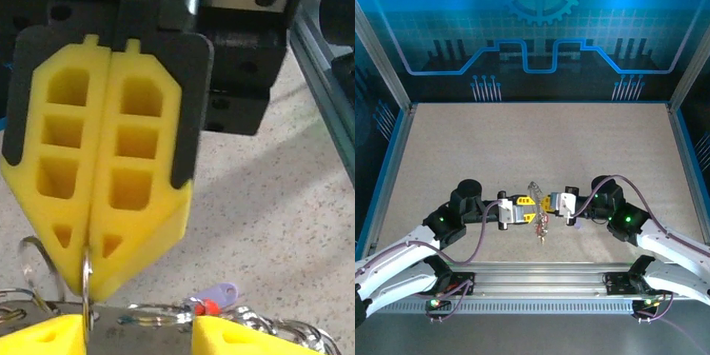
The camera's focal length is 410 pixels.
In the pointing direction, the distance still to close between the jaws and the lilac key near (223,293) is 193 mm.
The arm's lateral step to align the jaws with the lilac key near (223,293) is 69 mm to the right.
